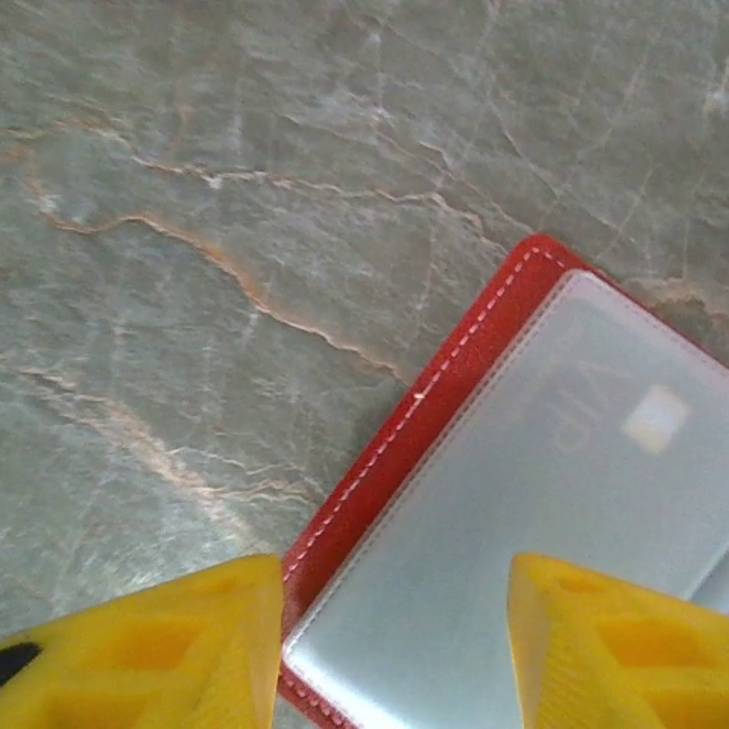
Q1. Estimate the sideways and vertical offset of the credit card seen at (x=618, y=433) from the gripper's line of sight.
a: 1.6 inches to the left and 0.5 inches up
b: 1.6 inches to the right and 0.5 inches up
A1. b

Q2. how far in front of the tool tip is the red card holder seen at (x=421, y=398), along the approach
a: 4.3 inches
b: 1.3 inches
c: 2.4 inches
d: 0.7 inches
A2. b

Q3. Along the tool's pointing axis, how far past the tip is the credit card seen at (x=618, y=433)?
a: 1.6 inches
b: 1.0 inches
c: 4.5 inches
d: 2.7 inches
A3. b

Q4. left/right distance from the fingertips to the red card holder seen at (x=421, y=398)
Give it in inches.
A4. 0.2 inches to the right

